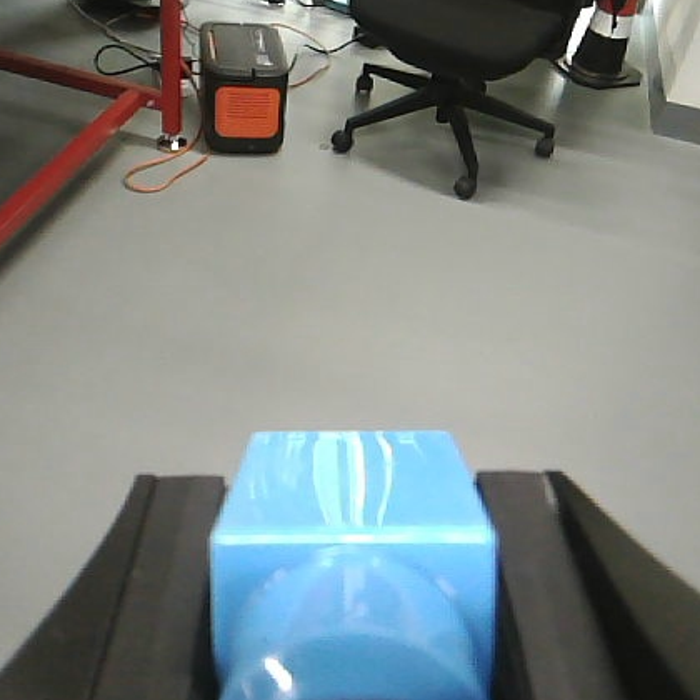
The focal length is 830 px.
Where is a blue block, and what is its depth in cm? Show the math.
Location: (355, 545)
Edges: (212, 585), (495, 585)
Span in pixels = 495 − 212 = 283 px
Actual span ≈ 3.2 cm
Depth = focal length × actual span / span in pixels = 830 × 3.2 / 283 = 9.4 cm
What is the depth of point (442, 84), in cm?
228.3
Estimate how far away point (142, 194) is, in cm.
204.5
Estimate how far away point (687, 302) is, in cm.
198.2
